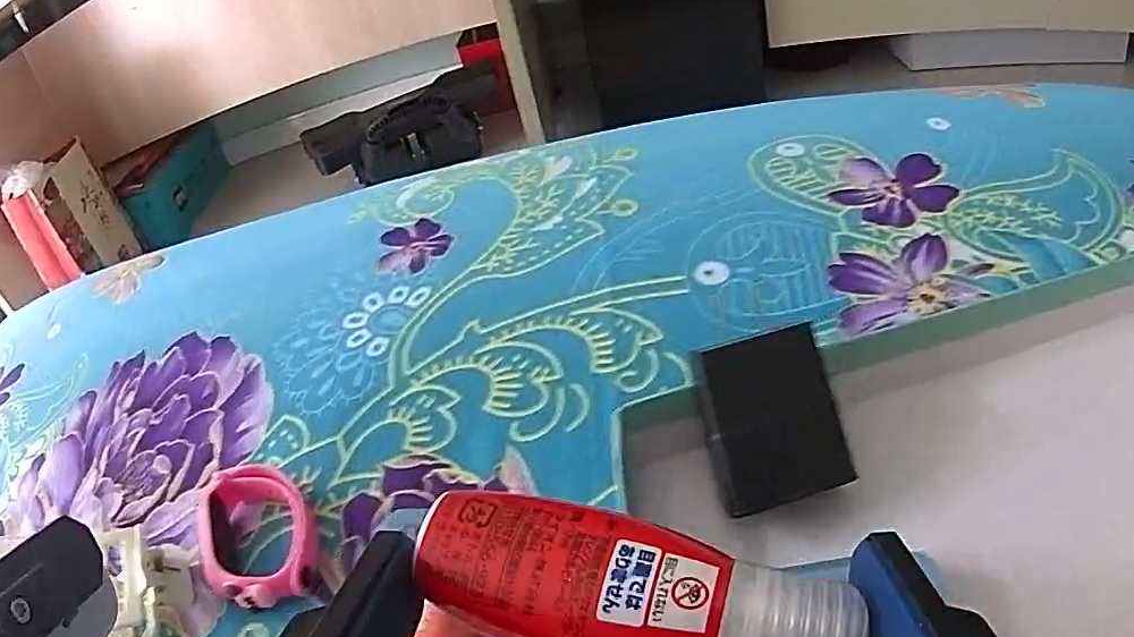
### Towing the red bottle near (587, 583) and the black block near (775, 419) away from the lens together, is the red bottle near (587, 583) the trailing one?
yes

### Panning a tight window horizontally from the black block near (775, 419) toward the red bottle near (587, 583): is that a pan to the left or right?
left

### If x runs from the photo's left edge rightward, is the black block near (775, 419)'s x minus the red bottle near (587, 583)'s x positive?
yes

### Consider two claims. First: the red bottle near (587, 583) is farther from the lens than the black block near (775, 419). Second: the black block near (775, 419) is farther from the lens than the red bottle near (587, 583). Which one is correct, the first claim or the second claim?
the second claim

